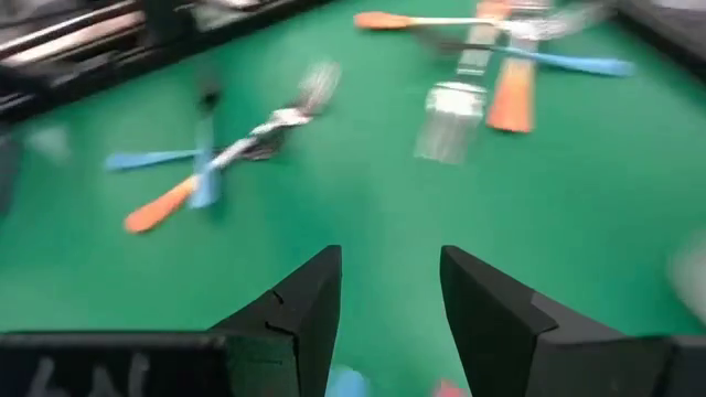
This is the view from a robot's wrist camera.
Question: Now find how far pixel (331, 147) is from pixel (562, 24). Report lengths in cm.
Answer: Taking depth into account, pixel (562, 24) and pixel (331, 147) are 23.6 cm apart.

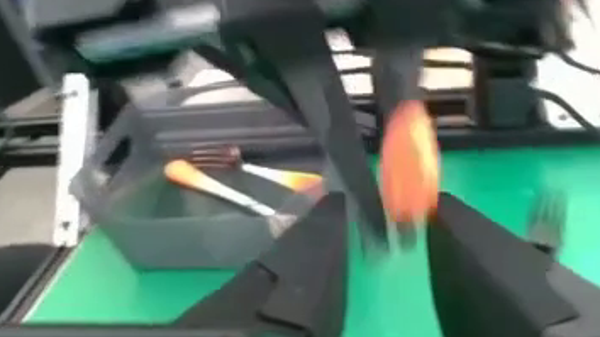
Question: Now find how far pixel (224, 49) is from pixel (453, 149). Report lengths in cm.
Answer: Taking depth into account, pixel (453, 149) and pixel (224, 49) are 30.8 cm apart.

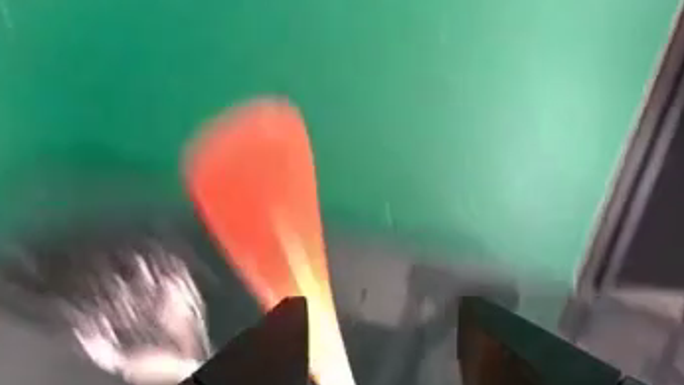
Question: Now find how far pixel (2, 239) is from pixel (548, 261). Report lengths in cm.
Answer: Taking depth into account, pixel (548, 261) and pixel (2, 239) are 18.6 cm apart.

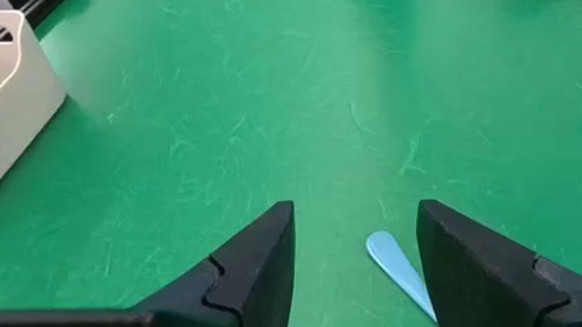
Question: Now find how far pixel (365, 144) is from pixel (476, 131). Report lengths in cm.
Answer: Taking depth into account, pixel (476, 131) and pixel (365, 144) are 8.0 cm apart.

